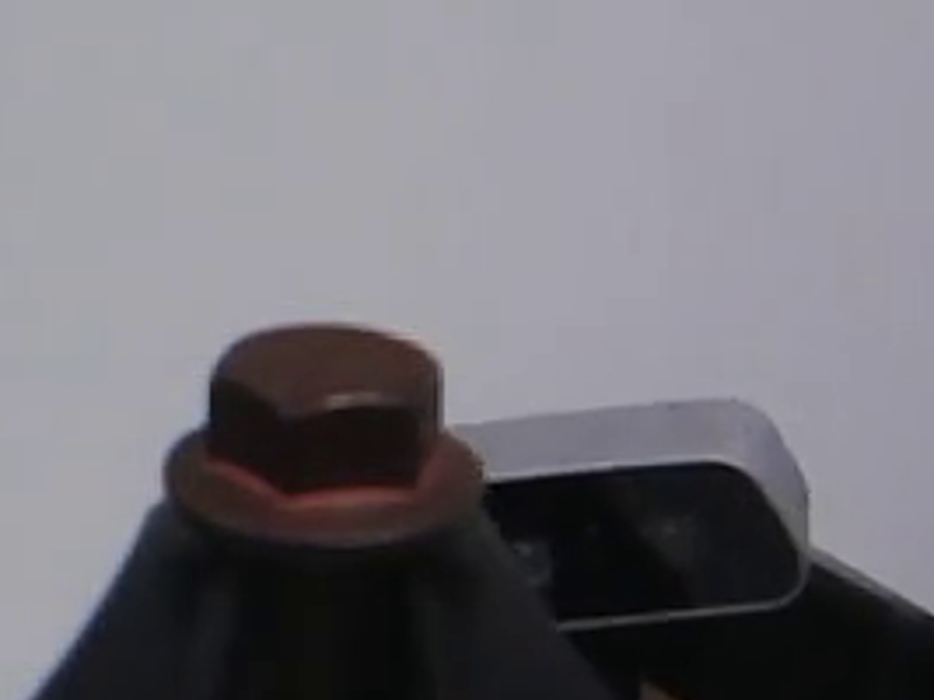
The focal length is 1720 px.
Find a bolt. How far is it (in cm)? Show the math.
Location: (320, 407)
Opposite edges: (208, 411), (439, 411)
Size in pixels = 439 - 208 = 231 px
Physical size ≈ 1.4 cm
Distance = focal length * physical size / size in pixels = 1720 * 1.4 / 231 = 10.4 cm
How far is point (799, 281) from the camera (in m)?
0.64
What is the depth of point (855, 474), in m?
0.65
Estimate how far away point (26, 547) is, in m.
0.73
